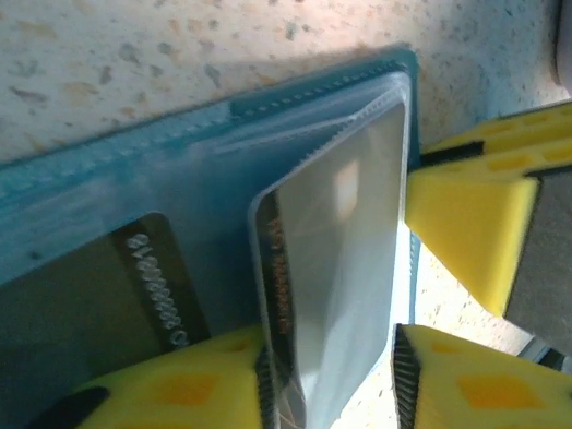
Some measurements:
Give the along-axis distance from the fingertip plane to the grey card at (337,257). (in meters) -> 0.011 m.
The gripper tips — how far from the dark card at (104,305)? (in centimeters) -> 4.8 cm.
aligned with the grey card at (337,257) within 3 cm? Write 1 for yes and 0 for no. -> 1
